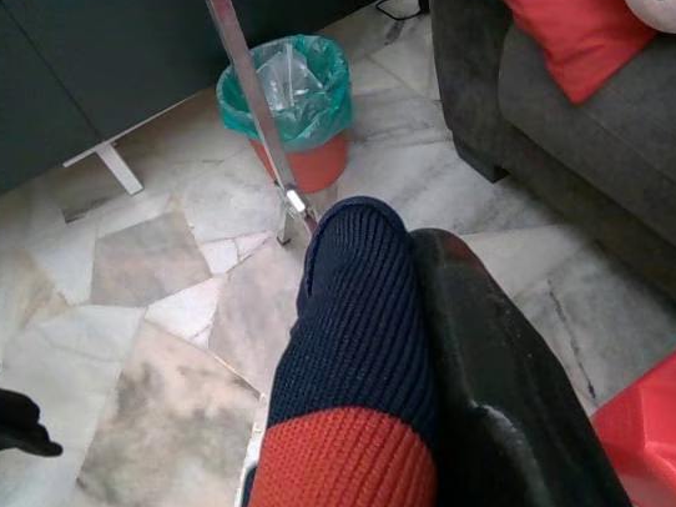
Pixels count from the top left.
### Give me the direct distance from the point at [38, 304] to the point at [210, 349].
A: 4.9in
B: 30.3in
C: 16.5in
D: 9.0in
C

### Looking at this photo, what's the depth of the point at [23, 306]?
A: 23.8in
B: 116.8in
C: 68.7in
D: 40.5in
D

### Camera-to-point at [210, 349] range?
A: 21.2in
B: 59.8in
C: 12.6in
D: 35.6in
D

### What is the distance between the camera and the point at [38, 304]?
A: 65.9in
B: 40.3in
B

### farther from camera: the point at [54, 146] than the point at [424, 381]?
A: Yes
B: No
A

